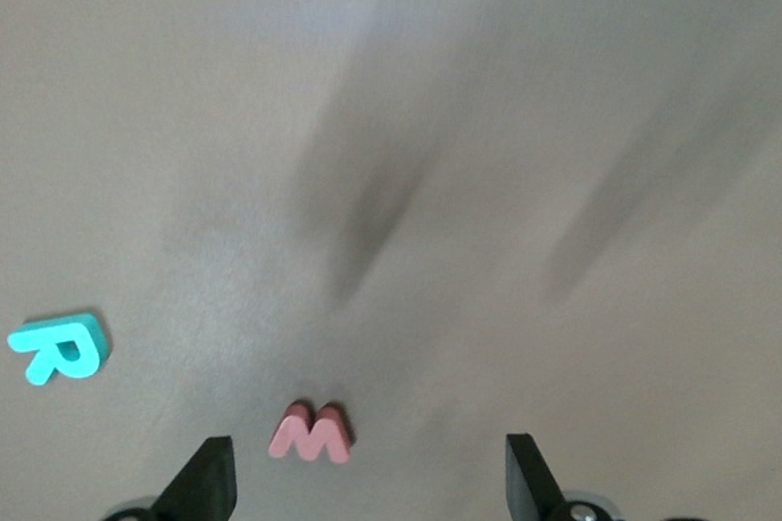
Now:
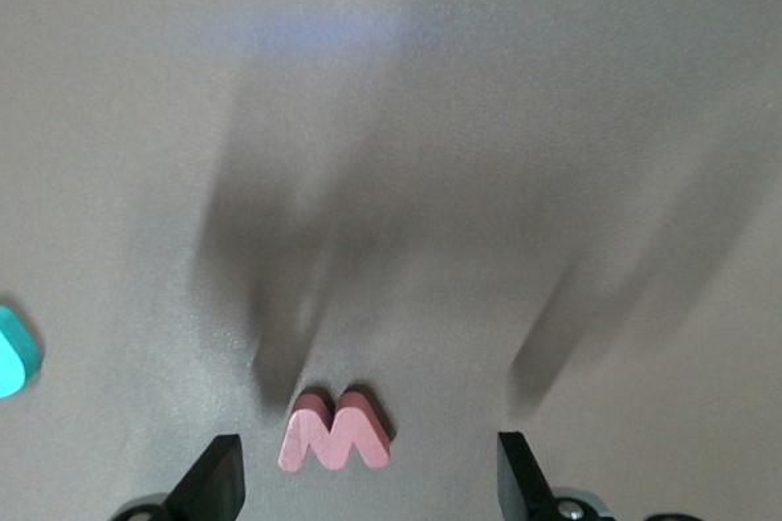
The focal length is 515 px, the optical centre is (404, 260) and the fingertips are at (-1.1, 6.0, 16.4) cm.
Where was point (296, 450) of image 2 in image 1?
[283, 443]
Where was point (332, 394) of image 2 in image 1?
[314, 407]
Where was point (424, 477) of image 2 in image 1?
[373, 474]
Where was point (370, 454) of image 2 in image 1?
[335, 452]
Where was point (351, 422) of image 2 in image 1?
[326, 429]
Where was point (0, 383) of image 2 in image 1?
[81, 367]
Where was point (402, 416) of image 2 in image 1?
[363, 429]
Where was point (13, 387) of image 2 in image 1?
[90, 370]
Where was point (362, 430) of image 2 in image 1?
[333, 435]
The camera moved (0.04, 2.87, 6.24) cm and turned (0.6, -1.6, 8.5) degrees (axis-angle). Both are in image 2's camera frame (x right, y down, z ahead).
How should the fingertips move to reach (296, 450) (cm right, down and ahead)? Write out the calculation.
Same point in image 1: (283, 443)
Lens distortion: small
Corrected for the turn = (283, 443) rotated by (-0.6, 1.6, -8.5) degrees = (326, 463)
Parallax in x = 326 - 296 = 30 px
Pixels from centre = 326 - 404 = -78 px
Depth = (focal length · move right - pixels from centre · move ahead) / parallax = (515 · 0.04 - (-78) · 6.24) / 30 = (20.6 - (-486.72)) / 30 = 507.32 / 30 = 16.9 cm
Right of the camera = (x - centre x) · depth / focal length = (296 - 404) · 16.9 / 515 = -3.5 cm
Down from the camera = (y - centre y) · depth / focal length = (450 - 260) · 16.9 / 515 = 6.2 cm
Offset = (right, down, depth) - fingertips = (-3.5, 6.2, 16.9) - (-1.1, 6.0, 16.4) = (-2.4, 0.2, 0.5) cm
Is that point where the fingertips would close? maybe
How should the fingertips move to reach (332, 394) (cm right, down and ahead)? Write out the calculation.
Same point in image 1: (314, 407)
Lens distortion: small
Corrected for the turn = (314, 407) rotated by (-0.6, 1.6, -8.5) degrees = (351, 423)
Parallax in y = 423 - 394 = 29 px
Pixels from centre = 423 - 260 = 163 px
Depth = (focal length · move down - pixels from centre · move ahead) / parallax = (515 · 2.87 - 163 · 6.24) / 29 = (1478.05 - 1017.12) / 29 = 460.93 / 29 = 15.9 cm
Right of the camera = (x - centre x) · depth / focal length = (332 - 404) · 15.9 / 515 = -2.2 cm
Down from the camera = (y - centre y) · depth / focal length = (394 - 260) · 15.9 / 515 = 4.1 cm
Offset = (right, down, depth) - fingertips = (-2.2, 4.1, 15.9) - (-1.1, 6.0, 16.4) = (-1.1, -1.9, -0.5) cm
Is that point where the fingertips would close? no
